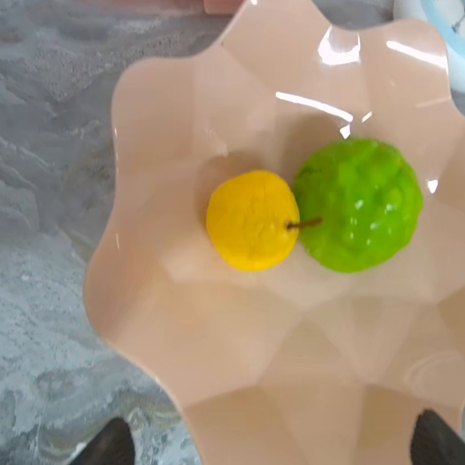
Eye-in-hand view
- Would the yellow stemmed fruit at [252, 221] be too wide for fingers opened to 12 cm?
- no
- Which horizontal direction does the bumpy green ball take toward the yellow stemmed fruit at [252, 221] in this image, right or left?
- left
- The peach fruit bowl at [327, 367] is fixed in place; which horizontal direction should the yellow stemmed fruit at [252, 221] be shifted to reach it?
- right
